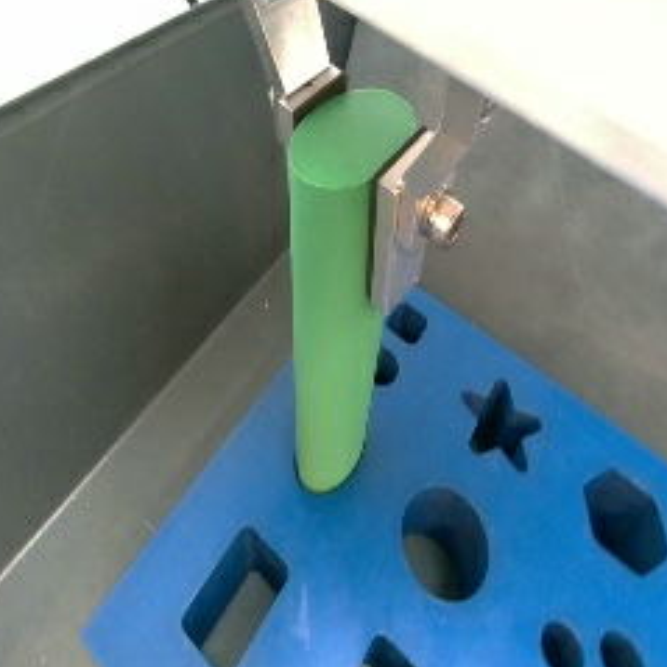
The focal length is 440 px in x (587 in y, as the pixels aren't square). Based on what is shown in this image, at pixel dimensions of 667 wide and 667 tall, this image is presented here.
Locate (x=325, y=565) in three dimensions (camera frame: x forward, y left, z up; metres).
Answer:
(0.201, 0.004, -0.081)

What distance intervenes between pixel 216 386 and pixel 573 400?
0.23 metres

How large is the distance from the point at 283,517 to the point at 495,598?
103 mm

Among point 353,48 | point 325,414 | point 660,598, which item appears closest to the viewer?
point 325,414

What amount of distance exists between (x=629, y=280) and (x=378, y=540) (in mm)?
222

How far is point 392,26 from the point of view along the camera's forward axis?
0.09m

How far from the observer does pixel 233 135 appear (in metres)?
0.30

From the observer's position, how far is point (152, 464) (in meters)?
0.27

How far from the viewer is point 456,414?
248 mm

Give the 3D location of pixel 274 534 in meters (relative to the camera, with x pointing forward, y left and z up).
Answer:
(0.206, 0.028, -0.072)

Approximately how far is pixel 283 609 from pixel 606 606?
150 mm

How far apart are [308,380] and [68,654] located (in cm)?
17.5

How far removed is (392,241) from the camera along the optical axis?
11.6 cm

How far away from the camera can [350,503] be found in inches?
8.53

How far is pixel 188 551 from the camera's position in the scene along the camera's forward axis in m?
0.20

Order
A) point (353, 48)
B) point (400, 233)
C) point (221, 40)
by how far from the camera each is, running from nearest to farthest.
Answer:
point (400, 233)
point (221, 40)
point (353, 48)

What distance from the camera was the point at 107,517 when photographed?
0.25 m

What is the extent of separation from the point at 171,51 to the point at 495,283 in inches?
9.74

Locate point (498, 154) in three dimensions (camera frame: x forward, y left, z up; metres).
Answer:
(0.324, -0.122, 0.100)

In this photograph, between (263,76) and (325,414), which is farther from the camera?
(263,76)

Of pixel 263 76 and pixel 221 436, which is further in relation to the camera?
pixel 263 76

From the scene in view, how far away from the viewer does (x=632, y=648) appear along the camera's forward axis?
19.5cm

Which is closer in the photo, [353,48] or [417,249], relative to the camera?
[417,249]
